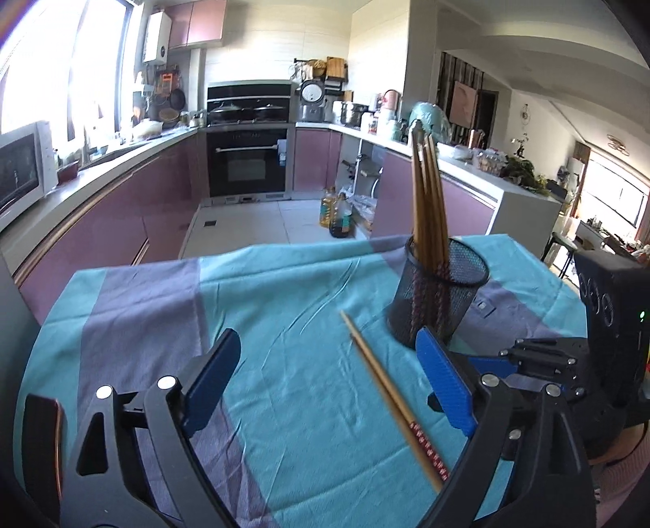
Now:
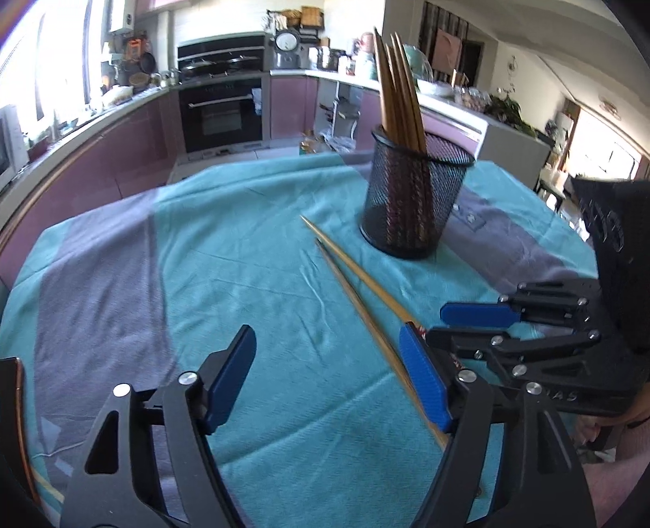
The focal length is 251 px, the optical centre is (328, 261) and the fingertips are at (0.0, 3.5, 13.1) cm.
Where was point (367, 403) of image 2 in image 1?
[387, 468]
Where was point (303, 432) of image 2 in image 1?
[339, 488]
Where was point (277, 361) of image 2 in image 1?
[320, 437]
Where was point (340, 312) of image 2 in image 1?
[370, 399]
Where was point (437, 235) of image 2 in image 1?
[452, 331]
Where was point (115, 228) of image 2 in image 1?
[160, 298]
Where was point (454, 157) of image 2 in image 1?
[472, 271]
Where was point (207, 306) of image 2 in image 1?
[260, 390]
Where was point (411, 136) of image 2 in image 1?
[437, 247]
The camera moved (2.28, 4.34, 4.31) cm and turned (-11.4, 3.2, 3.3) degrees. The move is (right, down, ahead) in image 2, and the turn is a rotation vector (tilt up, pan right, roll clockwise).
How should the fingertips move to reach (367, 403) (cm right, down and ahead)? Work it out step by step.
Match in image 1: (387, 468)
Lens distortion: too large to triangulate
Depth by eye ≈ 12.8 cm
Right of the camera ≈ 2.3 cm
Down from the camera ≈ 8.3 cm
Offset = (right, down, depth) - fingertips = (2.3, 8.3, 12.8) - (0.0, 3.5, 13.1) = (2.3, 4.8, -0.3) cm
Would closing now pinch that exact spot? no
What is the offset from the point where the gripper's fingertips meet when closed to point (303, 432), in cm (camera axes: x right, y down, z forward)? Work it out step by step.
Match in image 1: (339, 488)
Lens distortion: too large to triangulate
Depth by eye ≈ 11.3 cm
Right of the camera ≈ -1.4 cm
Down from the camera ≈ 9.3 cm
Offset = (right, down, depth) - fingertips = (-1.4, 9.3, 11.3) - (0.0, 3.5, 13.1) = (-1.4, 5.8, -1.8) cm
Would closing now pinch that exact spot? no
